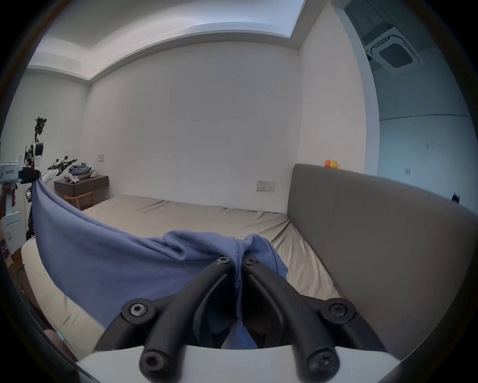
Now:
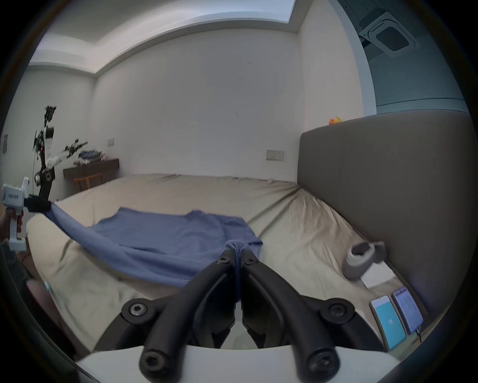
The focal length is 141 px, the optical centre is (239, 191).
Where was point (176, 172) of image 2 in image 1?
[165, 198]
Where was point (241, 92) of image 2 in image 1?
[234, 117]
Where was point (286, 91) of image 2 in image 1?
[281, 117]
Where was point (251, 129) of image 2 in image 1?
[242, 158]
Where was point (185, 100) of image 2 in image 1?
[175, 122]
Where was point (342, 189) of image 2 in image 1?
[329, 243]
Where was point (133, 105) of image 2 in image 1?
[123, 122]
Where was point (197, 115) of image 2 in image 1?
[187, 140]
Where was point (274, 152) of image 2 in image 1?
[265, 183]
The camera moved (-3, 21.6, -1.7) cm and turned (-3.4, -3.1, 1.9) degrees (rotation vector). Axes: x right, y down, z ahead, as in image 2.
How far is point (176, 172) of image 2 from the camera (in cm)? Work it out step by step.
In image 1: (165, 198)
Lens distortion: too large to triangulate
Depth ~ 144.9 cm
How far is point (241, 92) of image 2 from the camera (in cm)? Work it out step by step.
In image 1: (234, 117)
Lens distortion: too large to triangulate
Depth ~ 116.8 cm
